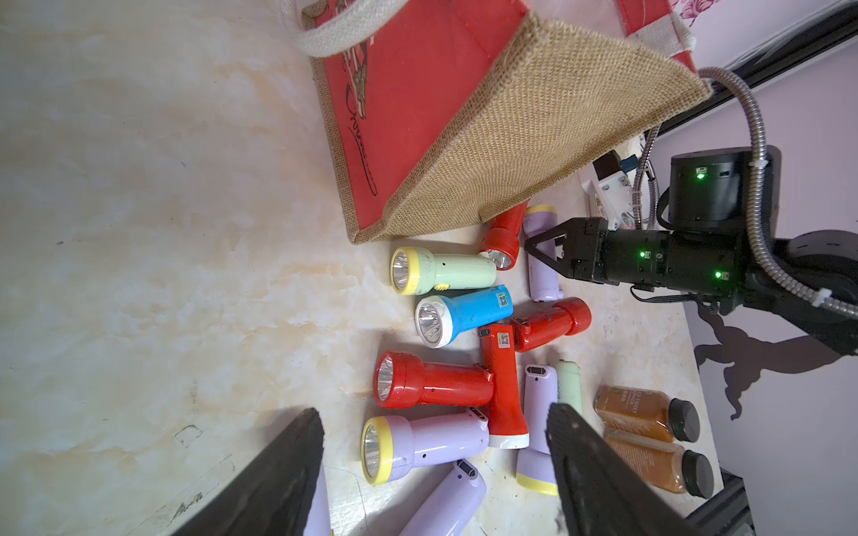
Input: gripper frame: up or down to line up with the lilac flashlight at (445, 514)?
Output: down
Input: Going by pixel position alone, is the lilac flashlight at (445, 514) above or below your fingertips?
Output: below
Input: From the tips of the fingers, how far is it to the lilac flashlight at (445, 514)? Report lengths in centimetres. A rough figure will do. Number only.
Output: 23
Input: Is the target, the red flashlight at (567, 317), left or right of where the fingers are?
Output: right
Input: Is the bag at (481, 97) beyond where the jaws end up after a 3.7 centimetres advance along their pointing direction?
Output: yes
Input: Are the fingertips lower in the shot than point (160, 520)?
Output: no
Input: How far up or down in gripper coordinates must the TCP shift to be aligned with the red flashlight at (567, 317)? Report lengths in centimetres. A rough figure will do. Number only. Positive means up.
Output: -15
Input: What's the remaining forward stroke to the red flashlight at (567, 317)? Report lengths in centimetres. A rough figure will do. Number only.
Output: 25
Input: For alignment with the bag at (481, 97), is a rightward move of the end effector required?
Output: yes
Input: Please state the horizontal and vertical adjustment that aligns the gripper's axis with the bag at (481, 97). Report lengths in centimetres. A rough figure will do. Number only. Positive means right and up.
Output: (2, 9)
